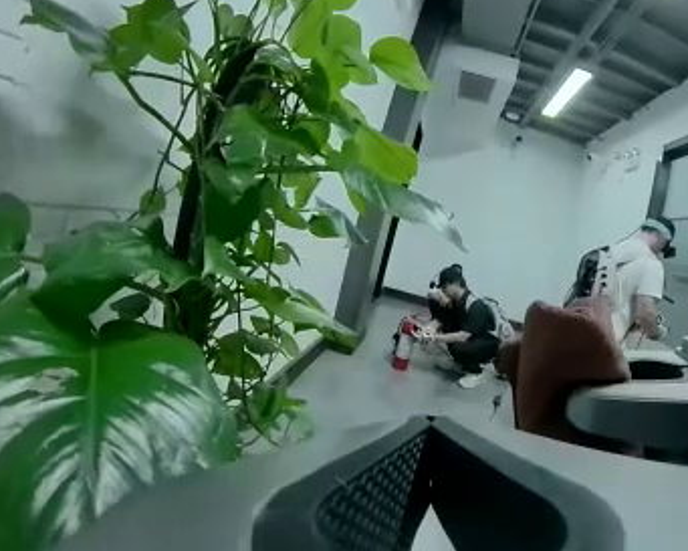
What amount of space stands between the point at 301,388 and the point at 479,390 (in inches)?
56.01

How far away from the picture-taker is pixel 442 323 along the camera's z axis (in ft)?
8.025

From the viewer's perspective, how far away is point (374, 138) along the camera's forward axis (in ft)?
1.368

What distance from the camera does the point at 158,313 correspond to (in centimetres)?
82.7

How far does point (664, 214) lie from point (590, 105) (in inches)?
70.88

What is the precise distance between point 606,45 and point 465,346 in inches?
117.65

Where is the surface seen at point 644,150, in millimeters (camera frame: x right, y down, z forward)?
(3000, -1353, 2018)

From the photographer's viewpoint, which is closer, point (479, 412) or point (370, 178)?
point (370, 178)

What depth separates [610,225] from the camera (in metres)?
2.543

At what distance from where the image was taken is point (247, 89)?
471 mm

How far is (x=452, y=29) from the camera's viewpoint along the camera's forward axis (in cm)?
234.4

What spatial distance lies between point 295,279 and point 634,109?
13.317ft

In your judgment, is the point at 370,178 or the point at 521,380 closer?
the point at 521,380

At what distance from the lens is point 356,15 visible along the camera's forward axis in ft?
4.103

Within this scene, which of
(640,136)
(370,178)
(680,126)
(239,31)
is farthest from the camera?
(640,136)

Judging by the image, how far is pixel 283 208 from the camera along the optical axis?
15.75 inches

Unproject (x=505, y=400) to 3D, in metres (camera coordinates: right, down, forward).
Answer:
(1.246, 1.030, 2.098)

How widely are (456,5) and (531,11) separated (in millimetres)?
833

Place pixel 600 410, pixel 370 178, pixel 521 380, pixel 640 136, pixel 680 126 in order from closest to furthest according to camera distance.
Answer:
pixel 600 410 < pixel 521 380 < pixel 370 178 < pixel 680 126 < pixel 640 136

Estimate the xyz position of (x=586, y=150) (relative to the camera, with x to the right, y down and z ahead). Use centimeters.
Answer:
(331.1, -183.7, 321.7)

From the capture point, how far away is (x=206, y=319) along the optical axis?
1.698ft

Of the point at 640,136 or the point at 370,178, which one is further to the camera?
the point at 640,136

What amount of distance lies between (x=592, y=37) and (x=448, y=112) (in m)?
1.928
